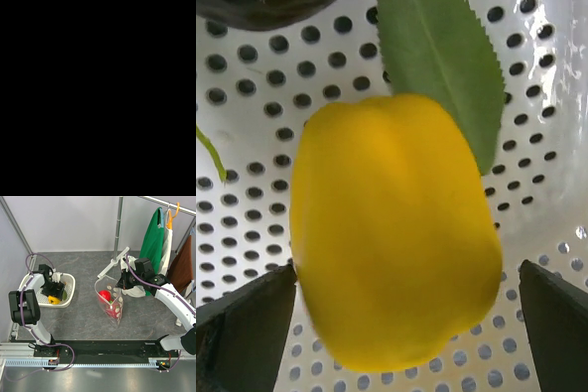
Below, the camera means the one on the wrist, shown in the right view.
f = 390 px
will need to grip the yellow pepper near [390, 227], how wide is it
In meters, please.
About 0.067 m

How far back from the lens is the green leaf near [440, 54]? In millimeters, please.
About 142 mm

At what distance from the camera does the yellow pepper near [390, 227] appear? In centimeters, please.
About 11.5 cm

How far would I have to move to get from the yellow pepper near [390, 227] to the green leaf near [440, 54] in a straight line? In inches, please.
About 2.8 in

